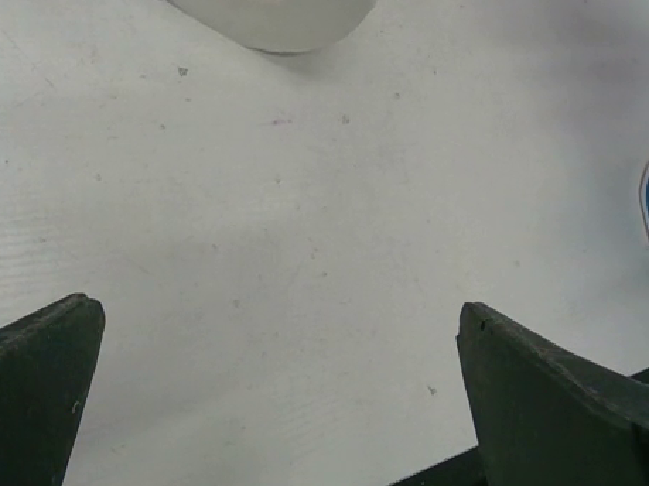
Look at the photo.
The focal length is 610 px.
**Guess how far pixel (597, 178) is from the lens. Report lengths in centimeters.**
approximately 45.1 cm

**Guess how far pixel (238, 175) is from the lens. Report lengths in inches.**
approximately 11.7 in

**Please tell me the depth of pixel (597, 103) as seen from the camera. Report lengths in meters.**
approximately 0.468 m

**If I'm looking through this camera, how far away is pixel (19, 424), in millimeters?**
approximately 106 mm

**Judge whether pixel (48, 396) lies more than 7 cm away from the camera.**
yes

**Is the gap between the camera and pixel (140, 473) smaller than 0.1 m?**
no

